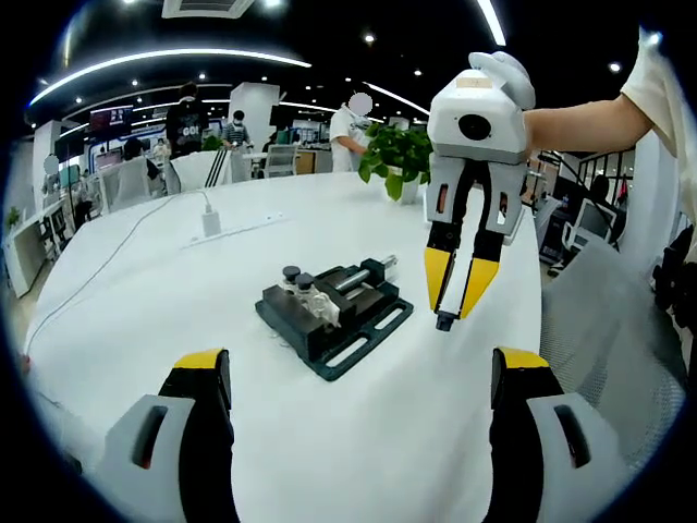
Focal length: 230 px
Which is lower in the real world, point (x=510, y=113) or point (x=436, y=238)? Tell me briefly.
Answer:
It's point (x=436, y=238).
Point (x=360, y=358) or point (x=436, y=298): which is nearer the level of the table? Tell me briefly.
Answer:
It's point (x=360, y=358).
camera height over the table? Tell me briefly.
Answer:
The camera is at 18.6 centimetres.
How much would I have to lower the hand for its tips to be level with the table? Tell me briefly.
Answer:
The drop is 8.2 centimetres.
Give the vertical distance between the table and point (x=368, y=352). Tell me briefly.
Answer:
Its height is 0.0 centimetres.
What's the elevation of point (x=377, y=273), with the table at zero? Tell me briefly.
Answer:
It's 3.6 centimetres up.
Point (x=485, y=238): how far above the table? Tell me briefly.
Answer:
Its height is 13.8 centimetres.
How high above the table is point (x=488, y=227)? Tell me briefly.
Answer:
It's 14.5 centimetres up.
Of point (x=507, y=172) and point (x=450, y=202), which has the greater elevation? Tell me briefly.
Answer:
Point (x=507, y=172) is higher.
